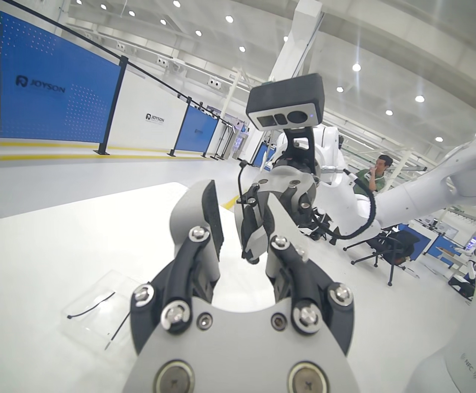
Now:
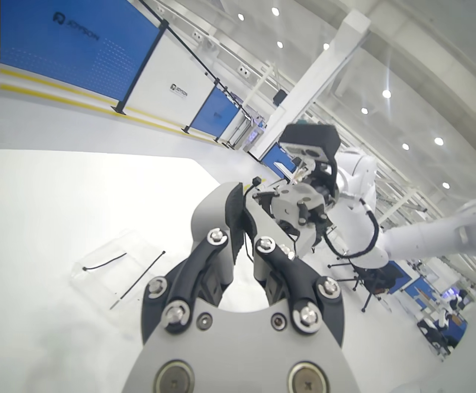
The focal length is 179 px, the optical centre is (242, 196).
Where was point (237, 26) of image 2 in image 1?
[198, 43]
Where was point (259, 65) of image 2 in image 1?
[227, 74]
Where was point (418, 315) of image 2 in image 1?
[447, 273]
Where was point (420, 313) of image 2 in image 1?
[448, 272]
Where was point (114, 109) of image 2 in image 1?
[97, 153]
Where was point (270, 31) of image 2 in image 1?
[229, 38]
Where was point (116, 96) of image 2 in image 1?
[96, 139]
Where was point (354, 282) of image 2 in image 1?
[373, 258]
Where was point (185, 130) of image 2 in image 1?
[171, 154]
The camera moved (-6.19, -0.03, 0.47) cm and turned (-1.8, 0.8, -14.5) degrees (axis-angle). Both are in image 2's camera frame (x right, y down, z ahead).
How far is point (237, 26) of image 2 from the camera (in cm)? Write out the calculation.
Match in image 1: (198, 43)
Lens distortion: too large to triangulate
Depth ≈ 463.4 cm
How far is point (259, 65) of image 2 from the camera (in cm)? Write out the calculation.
Match in image 1: (227, 74)
Lens distortion: small
Without the rotation = (227, 74) rotated by (1.8, -0.8, 14.5) degrees = (257, 65)
Shift in x = 257 − 259 = -2 px, too small to triangulate
Depth ≈ 501.6 cm
